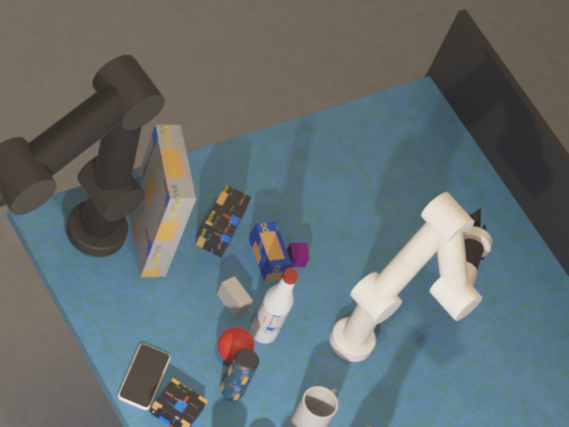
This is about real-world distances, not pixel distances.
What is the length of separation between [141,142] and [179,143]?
116.2 centimetres

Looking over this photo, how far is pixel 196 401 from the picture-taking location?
3965mm

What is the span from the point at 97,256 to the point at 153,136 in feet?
1.008

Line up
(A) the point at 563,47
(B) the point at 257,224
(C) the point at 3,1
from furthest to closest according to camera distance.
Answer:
(A) the point at 563,47, (C) the point at 3,1, (B) the point at 257,224

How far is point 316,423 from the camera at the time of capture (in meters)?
3.954

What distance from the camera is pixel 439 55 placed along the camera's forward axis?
4.649 m

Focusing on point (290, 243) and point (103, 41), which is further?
point (103, 41)

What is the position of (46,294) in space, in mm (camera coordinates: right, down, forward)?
(-595, 202, 4806)

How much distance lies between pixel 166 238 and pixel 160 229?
3.9cm

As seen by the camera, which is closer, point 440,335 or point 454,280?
point 454,280

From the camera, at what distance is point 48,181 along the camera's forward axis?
3591 millimetres

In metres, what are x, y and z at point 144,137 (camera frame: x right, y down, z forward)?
(-0.378, -0.204, 5.165)

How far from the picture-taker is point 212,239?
4200 millimetres

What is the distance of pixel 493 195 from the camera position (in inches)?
178.96

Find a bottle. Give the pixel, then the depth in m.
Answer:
[274, 308], 4.029 m

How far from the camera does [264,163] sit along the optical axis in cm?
441.8

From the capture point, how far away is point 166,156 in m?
3.975

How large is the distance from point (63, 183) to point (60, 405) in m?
0.659
